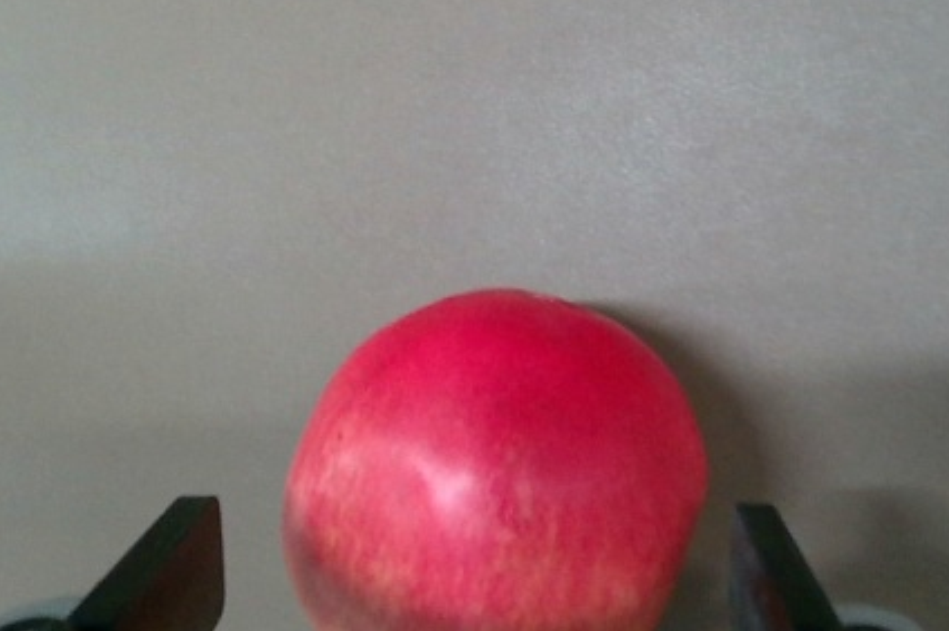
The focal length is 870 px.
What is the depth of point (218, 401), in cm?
25.4
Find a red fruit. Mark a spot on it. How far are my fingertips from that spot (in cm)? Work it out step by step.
Where the fingertips would meet: at (483, 522), depth ≈ 16.4 cm
Red fruit: at (498, 482), depth ≈ 13.7 cm
Ahead = object depth - fingertip depth = 13.7 - 16.4 = -2.7 cm
Right of the fingertips ≈ 0.4 cm
Down from the fingertips ≈ -1.6 cm
Distance = sqrt(ahead^2 + right^2 + down^2) = sqrt((-2.7)^2 + 0.4^2 + (-1.6)^2) = 3.2 cm
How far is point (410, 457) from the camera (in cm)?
14.0
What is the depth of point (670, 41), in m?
0.203
